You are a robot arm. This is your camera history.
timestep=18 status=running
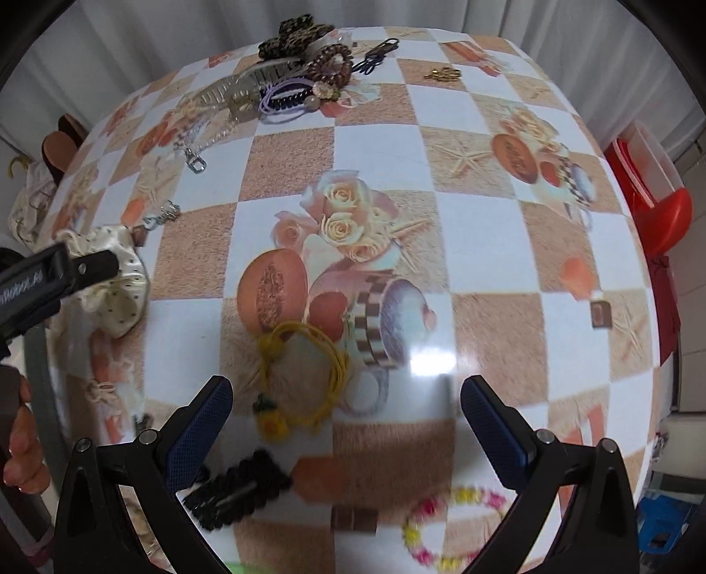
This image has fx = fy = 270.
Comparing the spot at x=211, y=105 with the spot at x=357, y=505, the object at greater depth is the spot at x=211, y=105.
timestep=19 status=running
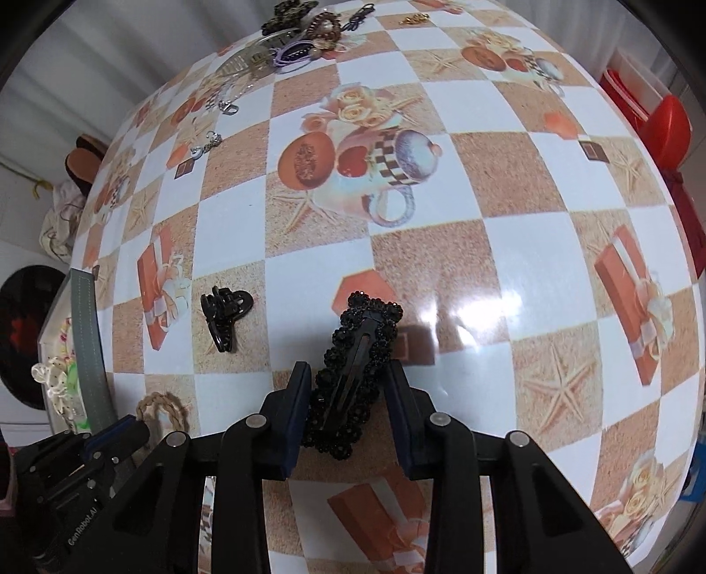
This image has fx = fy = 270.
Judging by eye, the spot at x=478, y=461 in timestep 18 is 11.7 cm from the camera.
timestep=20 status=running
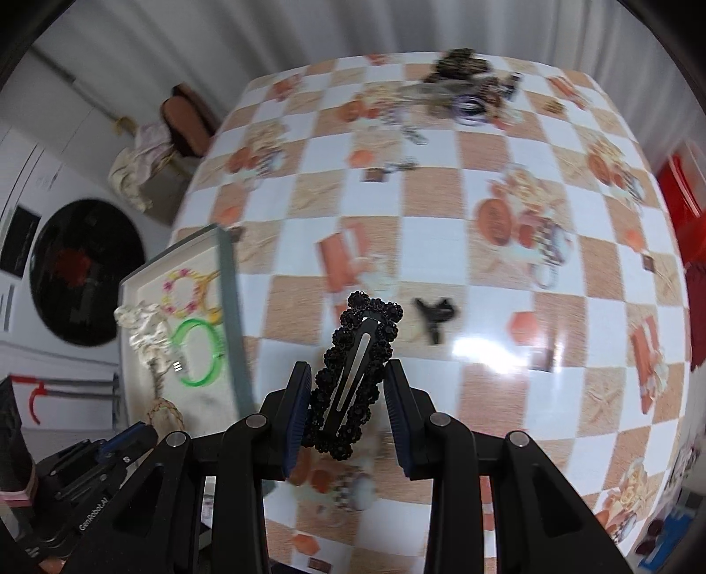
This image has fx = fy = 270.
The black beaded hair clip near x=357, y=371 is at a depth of 11.7 cm.
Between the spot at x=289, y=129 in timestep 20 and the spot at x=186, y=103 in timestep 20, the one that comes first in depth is the spot at x=289, y=129 in timestep 20.
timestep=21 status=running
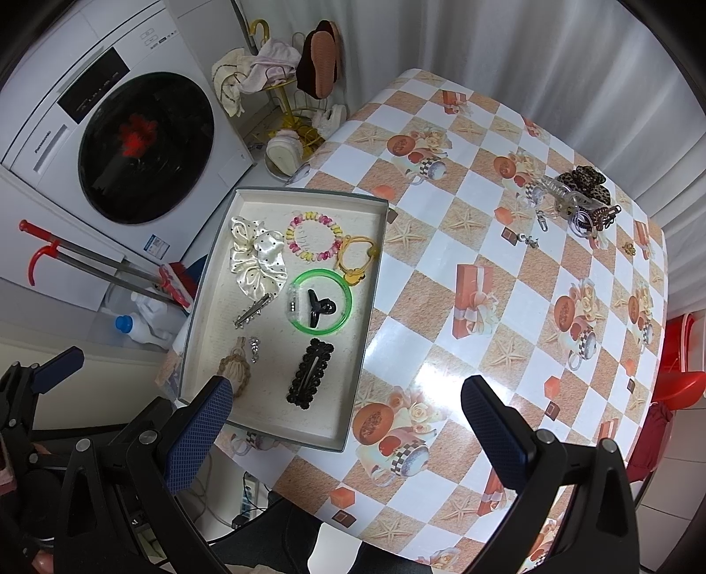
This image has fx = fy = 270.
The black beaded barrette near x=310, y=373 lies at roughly 29.5 cm from the camera.
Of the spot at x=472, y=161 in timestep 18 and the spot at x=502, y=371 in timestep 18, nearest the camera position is the spot at x=502, y=371 in timestep 18.
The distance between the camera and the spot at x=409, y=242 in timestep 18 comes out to 14.8 cm.
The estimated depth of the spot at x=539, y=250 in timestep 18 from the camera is 14.2 cm.
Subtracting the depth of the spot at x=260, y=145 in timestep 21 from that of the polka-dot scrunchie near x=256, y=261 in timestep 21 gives -79.1 cm.
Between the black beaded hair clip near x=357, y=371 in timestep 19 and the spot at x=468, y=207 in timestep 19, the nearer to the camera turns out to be the black beaded hair clip near x=357, y=371 in timestep 19.
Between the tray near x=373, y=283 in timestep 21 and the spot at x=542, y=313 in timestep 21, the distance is 23.7 cm.
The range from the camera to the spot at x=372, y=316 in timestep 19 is 11.3 cm.
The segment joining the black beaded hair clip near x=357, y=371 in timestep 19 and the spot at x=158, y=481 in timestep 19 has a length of 8.6 cm.
